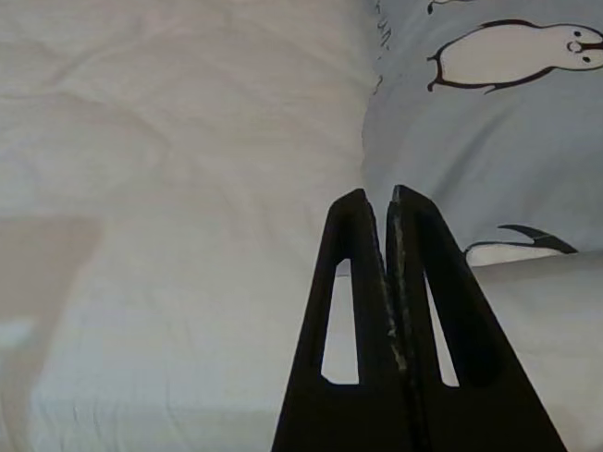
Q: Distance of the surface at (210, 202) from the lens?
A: Its depth is about 485 millimeters.
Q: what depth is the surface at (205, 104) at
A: I'd say 586 millimeters.
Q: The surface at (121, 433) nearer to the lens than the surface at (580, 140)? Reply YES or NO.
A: NO
